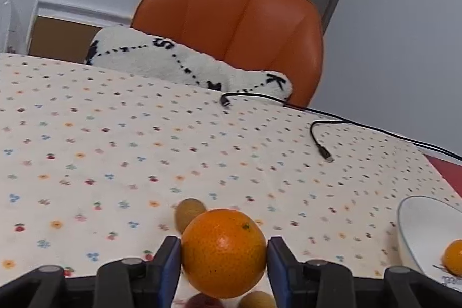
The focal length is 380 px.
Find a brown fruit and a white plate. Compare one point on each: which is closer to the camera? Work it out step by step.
Brown fruit: pixel (188, 205), depth ≈ 26.6 cm
White plate: pixel (429, 223), depth ≈ 37.4 cm
Compare the depths: 26.6 < 37.4
Closer to the camera: brown fruit
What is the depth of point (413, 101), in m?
1.23
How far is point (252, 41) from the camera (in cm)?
91.5
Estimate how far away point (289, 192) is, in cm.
37.0
